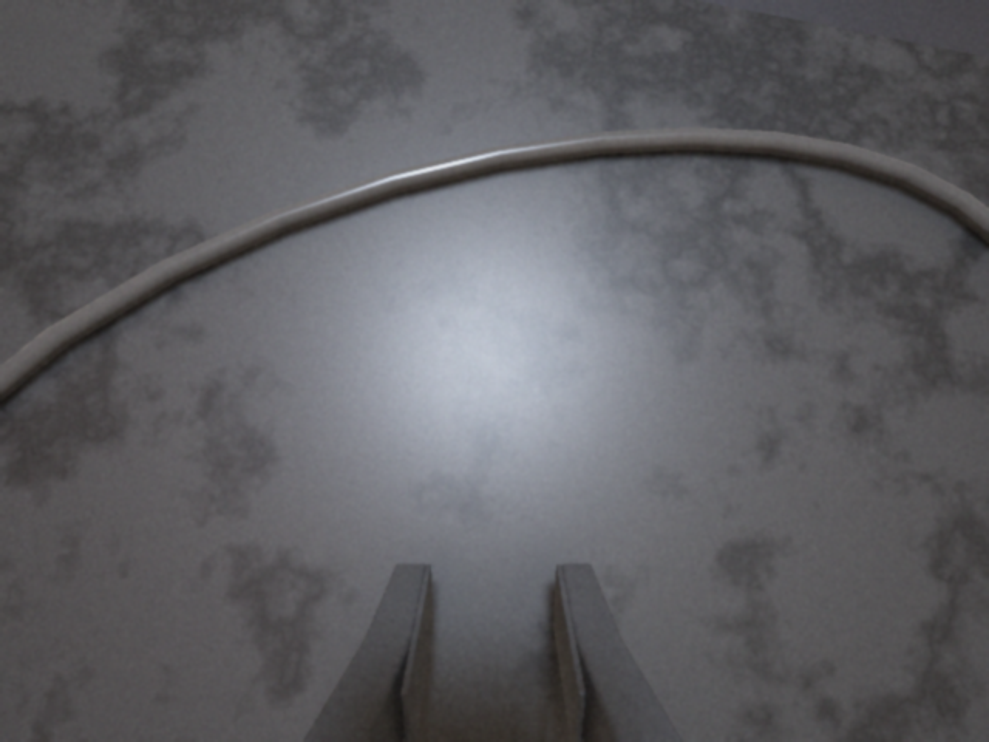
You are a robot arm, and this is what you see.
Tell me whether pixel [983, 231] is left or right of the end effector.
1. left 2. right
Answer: 2
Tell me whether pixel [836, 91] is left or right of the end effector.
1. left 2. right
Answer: 2
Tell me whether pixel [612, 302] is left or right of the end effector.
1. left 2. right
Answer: 2
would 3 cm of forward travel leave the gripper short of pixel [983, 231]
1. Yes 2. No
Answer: 1
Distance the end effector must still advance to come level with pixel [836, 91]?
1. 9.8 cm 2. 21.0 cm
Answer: 1
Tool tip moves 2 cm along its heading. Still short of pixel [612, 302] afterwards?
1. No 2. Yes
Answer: 2
